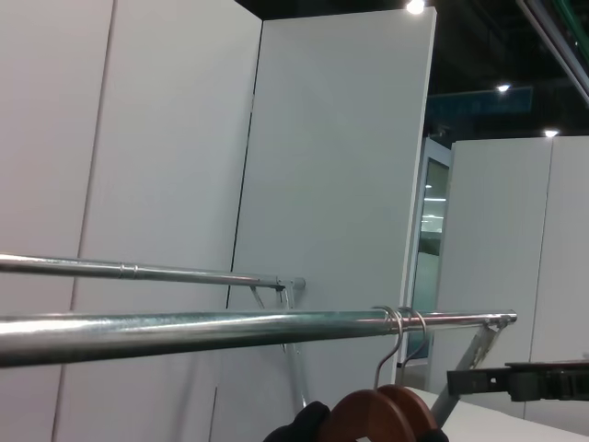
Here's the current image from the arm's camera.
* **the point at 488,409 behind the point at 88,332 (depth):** 1.9 m.
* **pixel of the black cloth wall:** No black cloth wall in this image.
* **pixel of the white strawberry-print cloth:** No white strawberry-print cloth in this image.
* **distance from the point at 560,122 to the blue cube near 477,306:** No blue cube visible.
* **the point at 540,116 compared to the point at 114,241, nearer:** The point at 114,241.
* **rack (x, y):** 203,328
